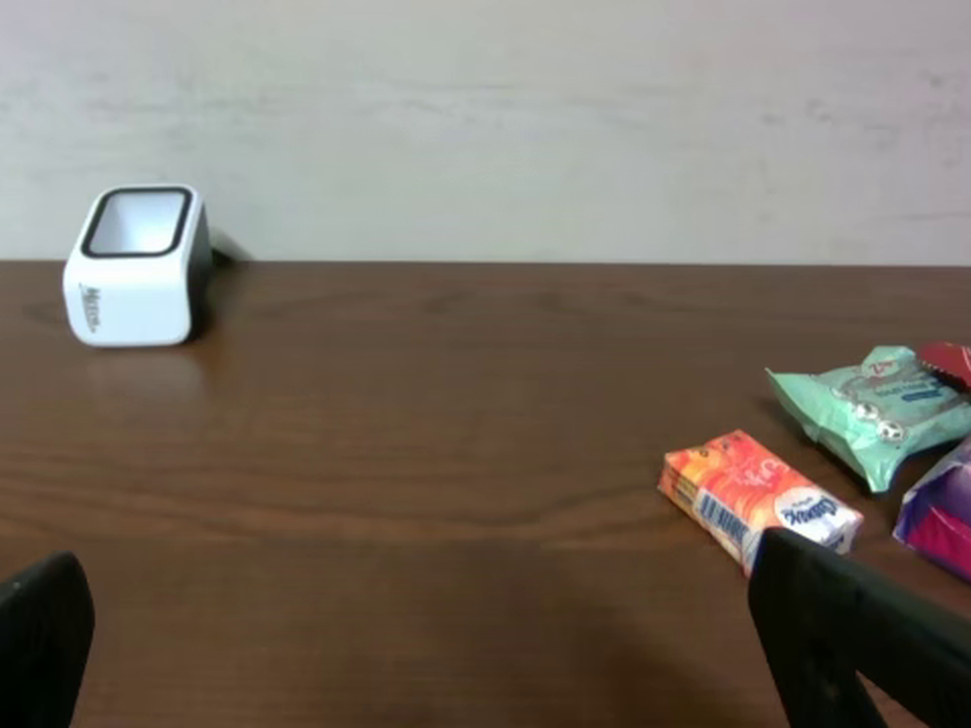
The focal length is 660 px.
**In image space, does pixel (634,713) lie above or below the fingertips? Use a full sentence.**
In the picture, pixel (634,713) is below the fingertips.

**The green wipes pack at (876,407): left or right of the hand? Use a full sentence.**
To grasp the green wipes pack at (876,407), the jaws have to slide right.

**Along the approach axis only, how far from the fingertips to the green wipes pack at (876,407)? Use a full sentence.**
Projected onto the approach axis, the distance from the fingertips to the green wipes pack at (876,407) comes to 243 mm.

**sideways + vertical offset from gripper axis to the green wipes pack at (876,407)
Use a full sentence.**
It's 256 mm to the right and 99 mm down in the gripper's frame.

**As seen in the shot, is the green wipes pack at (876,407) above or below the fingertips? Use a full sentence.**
In the shot, the green wipes pack at (876,407) is above the fingertips.

